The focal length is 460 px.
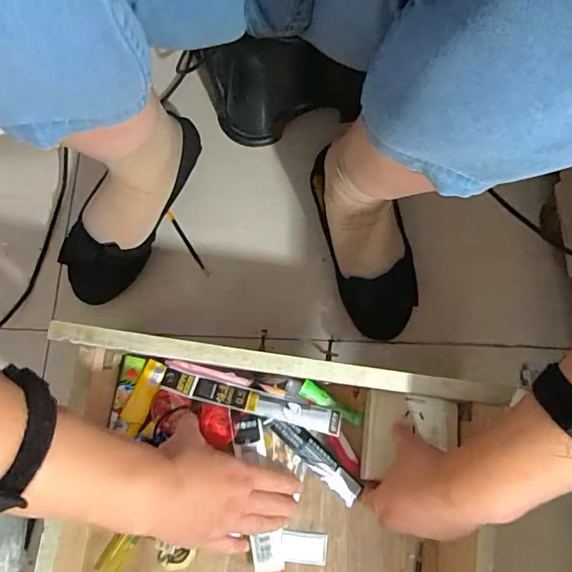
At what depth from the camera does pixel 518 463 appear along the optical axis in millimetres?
280

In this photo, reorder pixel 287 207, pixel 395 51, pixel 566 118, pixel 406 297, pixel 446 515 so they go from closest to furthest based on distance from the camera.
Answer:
pixel 566 118, pixel 395 51, pixel 446 515, pixel 406 297, pixel 287 207

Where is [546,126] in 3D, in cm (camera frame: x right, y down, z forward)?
(10.3, -6.3, 18.9)

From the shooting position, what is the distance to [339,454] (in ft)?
1.511

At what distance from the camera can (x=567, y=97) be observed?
0.169 meters

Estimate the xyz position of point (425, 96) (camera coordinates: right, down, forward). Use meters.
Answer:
(0.062, -0.085, 0.214)

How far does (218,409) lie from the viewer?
43.4cm

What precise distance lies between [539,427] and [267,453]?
0.796 ft

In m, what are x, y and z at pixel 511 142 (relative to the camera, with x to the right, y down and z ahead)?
(0.100, -0.064, 0.213)

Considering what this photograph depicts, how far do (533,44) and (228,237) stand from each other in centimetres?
43.7

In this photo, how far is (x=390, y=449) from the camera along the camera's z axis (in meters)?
0.431

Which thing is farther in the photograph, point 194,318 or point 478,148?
point 194,318

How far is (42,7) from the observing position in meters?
0.185

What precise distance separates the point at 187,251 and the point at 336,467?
29.8 centimetres

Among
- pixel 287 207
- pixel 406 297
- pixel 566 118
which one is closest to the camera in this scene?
pixel 566 118

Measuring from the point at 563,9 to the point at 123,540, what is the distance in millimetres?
499

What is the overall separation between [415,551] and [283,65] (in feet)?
1.715

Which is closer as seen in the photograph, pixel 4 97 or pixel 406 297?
pixel 4 97

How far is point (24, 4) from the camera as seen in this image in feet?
0.587

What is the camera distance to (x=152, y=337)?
36.7 cm

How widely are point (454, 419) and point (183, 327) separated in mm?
309

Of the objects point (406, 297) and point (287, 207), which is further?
point (287, 207)

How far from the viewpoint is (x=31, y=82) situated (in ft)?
0.740
